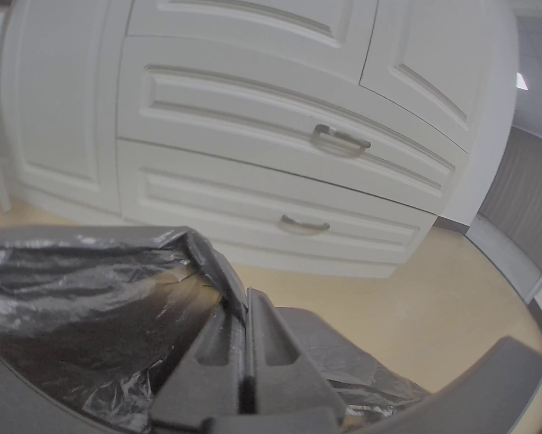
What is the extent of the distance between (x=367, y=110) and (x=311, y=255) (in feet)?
1.11

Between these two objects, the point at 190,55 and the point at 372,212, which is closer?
the point at 190,55

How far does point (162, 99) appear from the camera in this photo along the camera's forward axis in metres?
0.23

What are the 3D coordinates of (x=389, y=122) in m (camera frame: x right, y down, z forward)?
(0.225, -0.165, 0.298)

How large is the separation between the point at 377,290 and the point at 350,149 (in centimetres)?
44.4

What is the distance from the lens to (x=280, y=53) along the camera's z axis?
0.730 ft

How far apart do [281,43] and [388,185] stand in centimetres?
33.7

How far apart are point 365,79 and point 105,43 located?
17.74 inches

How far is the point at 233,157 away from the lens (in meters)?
0.30

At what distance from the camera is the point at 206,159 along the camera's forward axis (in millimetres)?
302

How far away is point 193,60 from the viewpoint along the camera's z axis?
209mm

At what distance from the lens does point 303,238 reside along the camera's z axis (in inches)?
16.79

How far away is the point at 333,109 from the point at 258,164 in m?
0.16

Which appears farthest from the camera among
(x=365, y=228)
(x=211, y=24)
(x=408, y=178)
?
(x=365, y=228)

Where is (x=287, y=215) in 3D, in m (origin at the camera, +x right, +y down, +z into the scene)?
(0.033, -0.002, 0.387)

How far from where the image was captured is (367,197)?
0.38 meters

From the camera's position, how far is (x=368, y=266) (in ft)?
1.74

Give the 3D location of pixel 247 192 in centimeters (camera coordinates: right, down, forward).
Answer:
(-4.3, -4.6, 34.8)

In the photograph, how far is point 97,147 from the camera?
0.831 feet

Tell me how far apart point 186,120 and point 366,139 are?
318 mm

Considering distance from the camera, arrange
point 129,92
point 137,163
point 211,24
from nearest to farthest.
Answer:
point 211,24 → point 129,92 → point 137,163

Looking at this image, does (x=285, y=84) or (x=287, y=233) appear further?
(x=287, y=233)

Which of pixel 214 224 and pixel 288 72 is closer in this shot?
pixel 288 72
